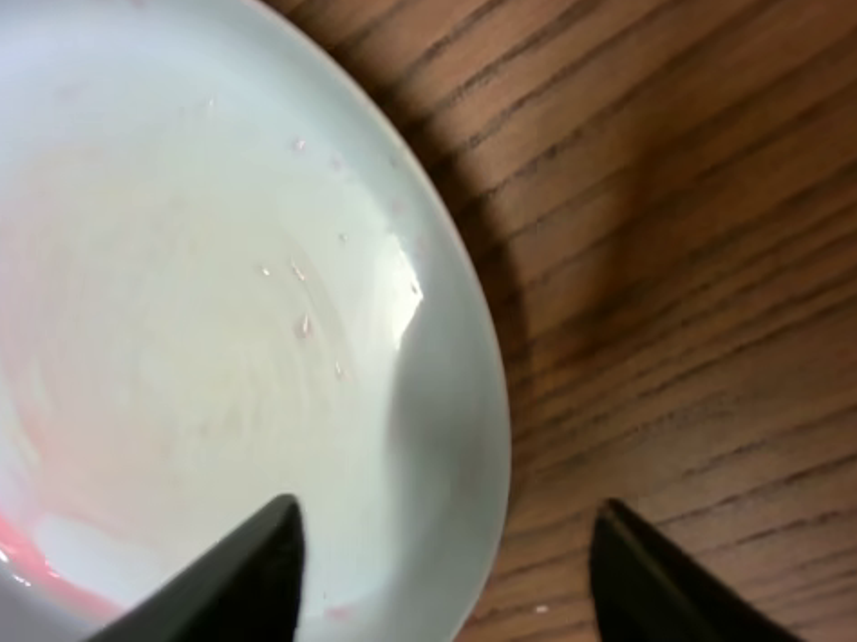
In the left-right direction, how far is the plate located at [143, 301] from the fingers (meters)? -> 0.070 m to the left
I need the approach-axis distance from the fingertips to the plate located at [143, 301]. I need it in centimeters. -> 5.1 cm
